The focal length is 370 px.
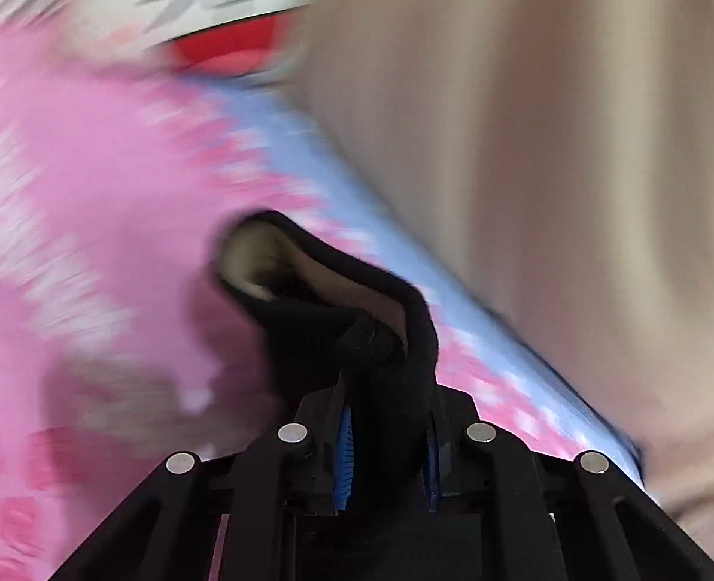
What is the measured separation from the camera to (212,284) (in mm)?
279

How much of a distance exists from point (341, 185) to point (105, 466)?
45.7 centimetres

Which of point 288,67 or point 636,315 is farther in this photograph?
point 288,67

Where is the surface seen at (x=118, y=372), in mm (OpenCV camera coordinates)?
(-147, 52, 189)

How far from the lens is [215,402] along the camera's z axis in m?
0.22

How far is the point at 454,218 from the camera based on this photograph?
48.4 centimetres

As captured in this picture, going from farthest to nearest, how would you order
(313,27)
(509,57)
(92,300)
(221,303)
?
1. (313,27)
2. (509,57)
3. (221,303)
4. (92,300)

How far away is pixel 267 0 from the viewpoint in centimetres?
35.8

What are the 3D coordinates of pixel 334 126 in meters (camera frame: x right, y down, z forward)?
(-0.037, -0.241, 0.508)

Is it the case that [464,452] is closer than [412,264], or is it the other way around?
[464,452]

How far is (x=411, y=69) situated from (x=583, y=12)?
8.81 inches

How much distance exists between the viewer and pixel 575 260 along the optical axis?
0.39m

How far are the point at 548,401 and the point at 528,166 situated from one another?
0.37m

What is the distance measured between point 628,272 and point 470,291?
24.3cm

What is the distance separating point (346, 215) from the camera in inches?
18.91

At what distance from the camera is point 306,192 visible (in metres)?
0.45

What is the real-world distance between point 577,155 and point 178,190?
1.342 feet

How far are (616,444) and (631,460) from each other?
8.1cm

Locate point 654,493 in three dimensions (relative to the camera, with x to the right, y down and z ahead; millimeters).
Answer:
(662, 487, 544)

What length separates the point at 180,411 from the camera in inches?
7.98

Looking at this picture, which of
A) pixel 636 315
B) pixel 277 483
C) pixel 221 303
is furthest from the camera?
pixel 636 315

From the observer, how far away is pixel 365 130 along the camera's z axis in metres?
0.48
